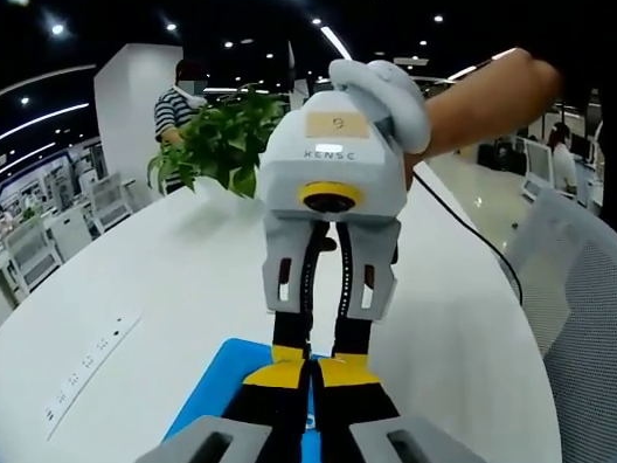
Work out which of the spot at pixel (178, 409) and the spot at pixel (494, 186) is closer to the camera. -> the spot at pixel (178, 409)
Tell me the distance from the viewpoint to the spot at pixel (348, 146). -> 0.088 metres
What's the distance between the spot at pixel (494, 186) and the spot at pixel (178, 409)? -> 4.392 metres
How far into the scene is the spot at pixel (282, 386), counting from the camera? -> 0.077 metres
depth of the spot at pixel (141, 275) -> 0.427 metres
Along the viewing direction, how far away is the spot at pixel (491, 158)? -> 3.777 metres
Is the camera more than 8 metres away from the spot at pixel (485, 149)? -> no
